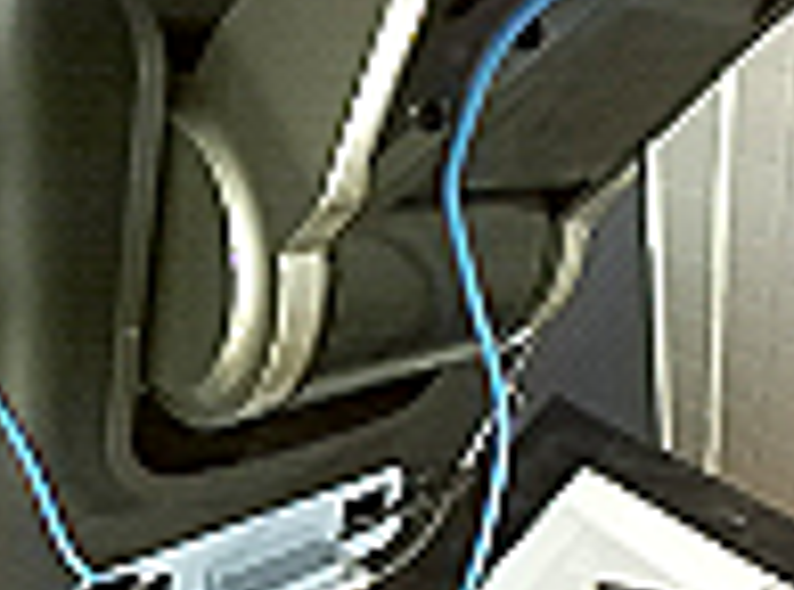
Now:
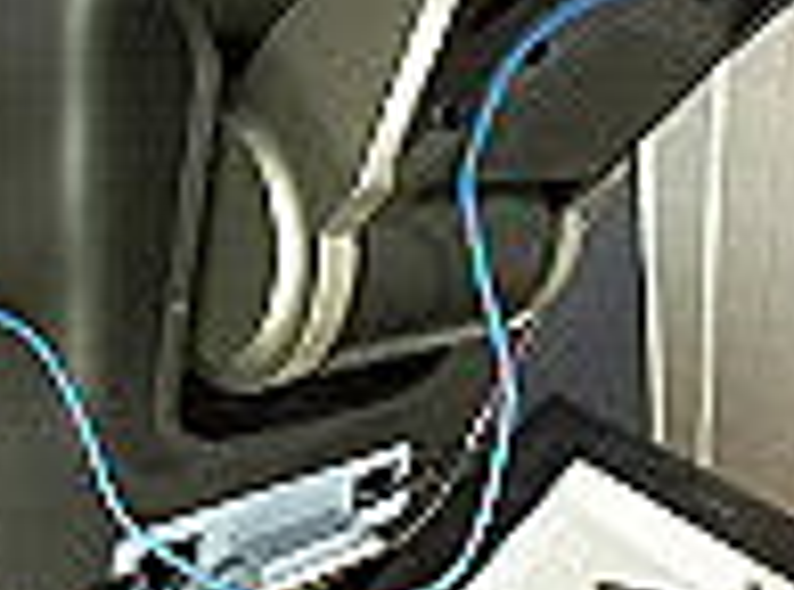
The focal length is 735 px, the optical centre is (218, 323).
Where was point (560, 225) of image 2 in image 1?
[560, 239]
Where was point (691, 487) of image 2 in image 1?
[701, 495]
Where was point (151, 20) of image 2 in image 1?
[89, 7]
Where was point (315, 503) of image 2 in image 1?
[295, 536]
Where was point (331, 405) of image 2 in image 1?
[310, 432]
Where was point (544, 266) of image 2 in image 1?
[543, 281]
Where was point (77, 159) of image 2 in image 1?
[11, 168]
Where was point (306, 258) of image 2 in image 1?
[267, 278]
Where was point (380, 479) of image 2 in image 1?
[372, 503]
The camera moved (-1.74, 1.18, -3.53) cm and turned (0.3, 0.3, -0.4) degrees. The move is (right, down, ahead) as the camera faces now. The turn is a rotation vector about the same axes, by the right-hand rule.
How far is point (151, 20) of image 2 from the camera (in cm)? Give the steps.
In image 1: (89, 7)
Lens distortion: small
Corrected for the turn = (89, 7) rotated by (-0.3, -0.3, 0.4) degrees = (88, 10)
Shift in x = 88 - 151 = -63 px
Pixels from centre = 88 - 218 = -130 px
Depth = (focal length * move right - pixels from centre * move ahead) / shift = (735 * (-1.74) - (-130) * (-3.53)) / (-63) = (-1278.9 - 458.9) / (-63) = -1737.8 / (-63) = 27.6 cm
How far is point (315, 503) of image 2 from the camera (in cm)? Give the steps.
In image 1: (295, 536)
Lens distortion: small
Corrected for the turn = (295, 536) rotated by (-0.3, -0.3, 0.4) degrees = (290, 541)
Shift in y = 541 - 503 = 38 px
Pixels from centre = 541 - 323 = 218 px
Depth = (focal length * move down - pixels from centre * move ahead) / shift = (735 * 1.18 - 218 * (-3.53)) / 38 = (867.3 - (-769.54)) / 38 = 1636.84 / 38 = 43.1 cm
